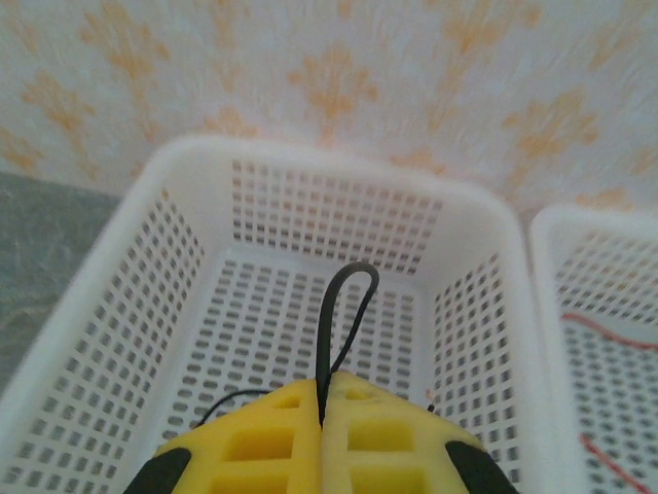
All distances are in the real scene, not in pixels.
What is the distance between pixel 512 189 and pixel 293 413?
0.284 metres

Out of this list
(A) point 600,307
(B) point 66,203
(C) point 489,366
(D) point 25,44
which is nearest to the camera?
(C) point 489,366

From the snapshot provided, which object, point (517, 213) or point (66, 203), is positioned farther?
point (66, 203)

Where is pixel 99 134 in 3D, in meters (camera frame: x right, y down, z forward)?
(-0.187, -0.094, 0.334)

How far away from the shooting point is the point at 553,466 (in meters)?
0.194

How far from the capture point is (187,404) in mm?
286

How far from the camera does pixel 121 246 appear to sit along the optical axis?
245mm

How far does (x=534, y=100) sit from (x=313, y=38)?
14.0 centimetres

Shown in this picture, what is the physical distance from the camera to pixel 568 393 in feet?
0.709

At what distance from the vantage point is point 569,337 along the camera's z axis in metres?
0.347

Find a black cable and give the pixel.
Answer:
(331, 320)

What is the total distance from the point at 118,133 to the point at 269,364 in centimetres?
22.4

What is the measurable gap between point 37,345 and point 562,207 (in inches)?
13.51

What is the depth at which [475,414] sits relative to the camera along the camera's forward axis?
24.8cm

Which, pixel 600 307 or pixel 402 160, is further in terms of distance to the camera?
pixel 600 307

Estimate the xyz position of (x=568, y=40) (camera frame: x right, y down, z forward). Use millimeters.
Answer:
(132, -112, 216)

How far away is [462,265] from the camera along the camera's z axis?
0.313m

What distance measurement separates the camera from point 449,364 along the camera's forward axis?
0.963 ft
